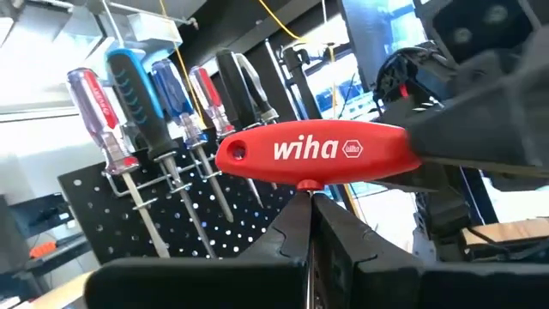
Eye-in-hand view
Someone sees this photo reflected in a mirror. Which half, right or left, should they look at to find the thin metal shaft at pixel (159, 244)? Right.
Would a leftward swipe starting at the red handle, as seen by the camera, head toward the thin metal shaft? Yes.
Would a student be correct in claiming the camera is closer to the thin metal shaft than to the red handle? No.
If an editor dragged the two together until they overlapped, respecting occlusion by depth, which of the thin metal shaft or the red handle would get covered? The thin metal shaft.
